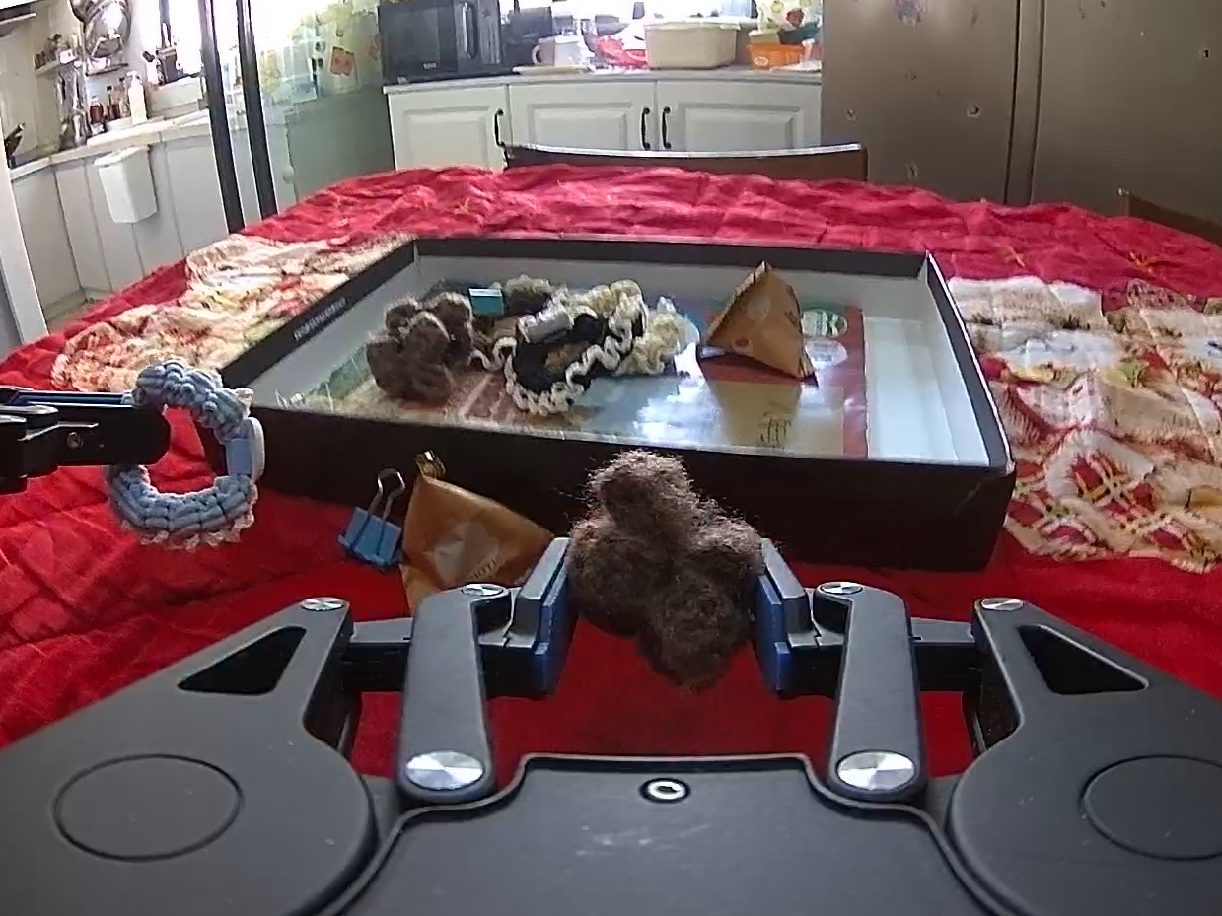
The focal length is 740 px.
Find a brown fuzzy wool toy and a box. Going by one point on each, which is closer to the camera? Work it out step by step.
Brown fuzzy wool toy: pixel (665, 569), depth ≈ 12.2 cm
Box: pixel (884, 462), depth ≈ 21.2 cm
Comparison: 12.2 < 21.2
Closer to the camera: brown fuzzy wool toy
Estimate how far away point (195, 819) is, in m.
0.04
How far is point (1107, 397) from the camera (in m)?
0.30
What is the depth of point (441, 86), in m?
2.01
